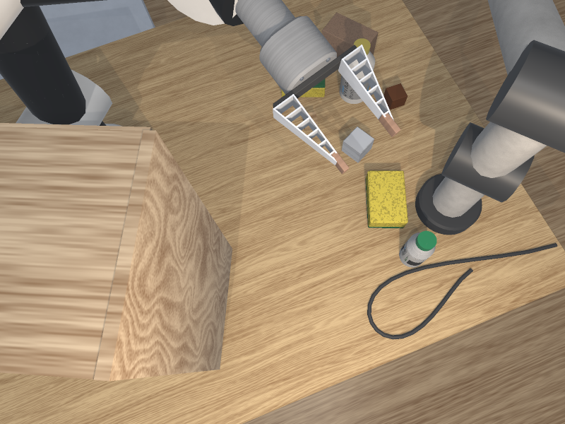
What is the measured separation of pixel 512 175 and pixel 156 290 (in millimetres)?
475

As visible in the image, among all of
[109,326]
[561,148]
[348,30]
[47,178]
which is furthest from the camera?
[348,30]

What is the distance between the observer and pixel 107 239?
343mm

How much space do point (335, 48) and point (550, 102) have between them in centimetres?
55.5

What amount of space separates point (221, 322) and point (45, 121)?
16.48 inches

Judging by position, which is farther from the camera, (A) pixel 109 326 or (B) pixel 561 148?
(B) pixel 561 148

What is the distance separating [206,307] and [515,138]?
1.458 ft

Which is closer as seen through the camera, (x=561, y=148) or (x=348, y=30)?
(x=561, y=148)

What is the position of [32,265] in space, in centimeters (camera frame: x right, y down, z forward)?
(-20.4, 4.4, 33.9)

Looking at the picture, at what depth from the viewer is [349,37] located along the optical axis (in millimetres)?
833

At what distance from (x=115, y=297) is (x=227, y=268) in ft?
1.35

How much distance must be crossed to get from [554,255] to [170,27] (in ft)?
3.03

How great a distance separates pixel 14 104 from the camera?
909 mm

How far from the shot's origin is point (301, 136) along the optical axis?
17.59 inches

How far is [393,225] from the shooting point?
2.482ft

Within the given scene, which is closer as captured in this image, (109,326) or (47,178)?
(109,326)

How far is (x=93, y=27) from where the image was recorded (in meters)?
1.49

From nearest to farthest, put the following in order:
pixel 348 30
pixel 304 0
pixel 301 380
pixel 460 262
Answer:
pixel 301 380 → pixel 460 262 → pixel 348 30 → pixel 304 0

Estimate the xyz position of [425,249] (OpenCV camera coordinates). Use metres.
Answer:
(0.225, 0.058, 0.652)

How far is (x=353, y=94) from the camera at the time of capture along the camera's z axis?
83.5 centimetres

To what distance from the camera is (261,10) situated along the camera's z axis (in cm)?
43.3

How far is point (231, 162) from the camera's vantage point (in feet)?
2.73

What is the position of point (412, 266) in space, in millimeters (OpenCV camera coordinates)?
(232, 97, 739)
